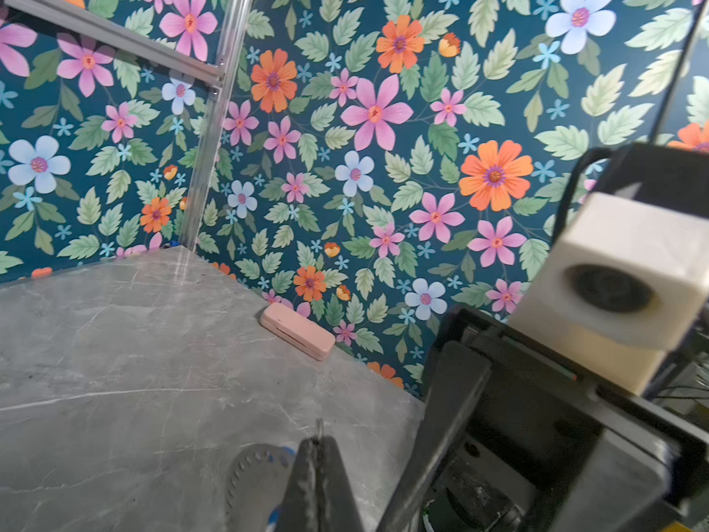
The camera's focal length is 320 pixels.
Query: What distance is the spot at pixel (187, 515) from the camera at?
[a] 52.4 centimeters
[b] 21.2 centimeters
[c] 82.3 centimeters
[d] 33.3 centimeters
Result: [d] 33.3 centimeters
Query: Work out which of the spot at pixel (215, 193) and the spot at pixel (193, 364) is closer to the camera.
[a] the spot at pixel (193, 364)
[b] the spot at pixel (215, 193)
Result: [a] the spot at pixel (193, 364)
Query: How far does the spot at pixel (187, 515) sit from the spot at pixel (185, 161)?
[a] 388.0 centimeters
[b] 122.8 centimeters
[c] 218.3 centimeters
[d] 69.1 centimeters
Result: [d] 69.1 centimeters
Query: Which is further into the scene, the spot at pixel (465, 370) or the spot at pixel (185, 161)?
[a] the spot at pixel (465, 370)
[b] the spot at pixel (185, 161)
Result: [b] the spot at pixel (185, 161)
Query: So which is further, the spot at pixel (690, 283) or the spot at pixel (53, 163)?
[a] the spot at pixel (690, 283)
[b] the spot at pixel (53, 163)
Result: [b] the spot at pixel (53, 163)
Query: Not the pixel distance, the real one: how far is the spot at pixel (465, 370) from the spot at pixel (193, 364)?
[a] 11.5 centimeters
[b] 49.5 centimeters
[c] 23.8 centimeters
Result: [b] 49.5 centimeters
